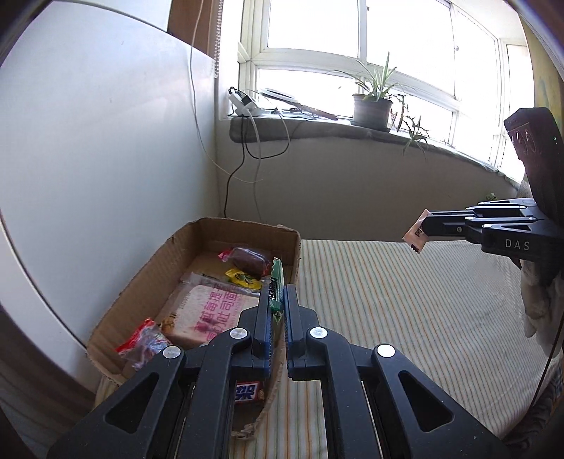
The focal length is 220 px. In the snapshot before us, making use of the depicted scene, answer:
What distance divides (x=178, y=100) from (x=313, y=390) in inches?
19.56

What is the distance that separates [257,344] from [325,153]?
0.632 meters

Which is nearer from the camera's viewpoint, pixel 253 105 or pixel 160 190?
pixel 160 190

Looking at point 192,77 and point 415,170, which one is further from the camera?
point 415,170

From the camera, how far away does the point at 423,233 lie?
174 millimetres

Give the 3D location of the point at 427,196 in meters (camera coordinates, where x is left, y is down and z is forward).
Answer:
(-0.578, -0.148, 0.683)

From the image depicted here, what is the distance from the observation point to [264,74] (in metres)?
1.086

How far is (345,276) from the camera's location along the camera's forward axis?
313 millimetres

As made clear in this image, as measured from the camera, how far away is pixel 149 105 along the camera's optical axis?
0.241m

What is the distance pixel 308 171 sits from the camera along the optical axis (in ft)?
2.106

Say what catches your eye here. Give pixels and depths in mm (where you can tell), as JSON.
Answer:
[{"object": "cardboard box", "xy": [159, 268], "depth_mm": 244}, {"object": "red packet", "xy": [141, 344], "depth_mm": 147}, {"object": "brown wrapped cake", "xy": [249, 261], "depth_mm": 283}, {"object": "potted plant", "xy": [374, 106], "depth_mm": 559}, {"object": "white wall panel", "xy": [88, 159]}, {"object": "thin green snack packet", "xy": [276, 288], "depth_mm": 120}]

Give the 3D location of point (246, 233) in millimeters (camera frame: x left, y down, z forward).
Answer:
(46, -1, 320)

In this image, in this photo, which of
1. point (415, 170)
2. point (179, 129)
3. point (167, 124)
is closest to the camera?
point (167, 124)

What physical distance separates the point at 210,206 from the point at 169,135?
301 millimetres

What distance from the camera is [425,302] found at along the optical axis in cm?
26.4

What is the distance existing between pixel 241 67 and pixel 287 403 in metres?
1.443

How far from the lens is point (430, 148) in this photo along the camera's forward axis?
23.31 inches

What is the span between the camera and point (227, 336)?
0.250 feet
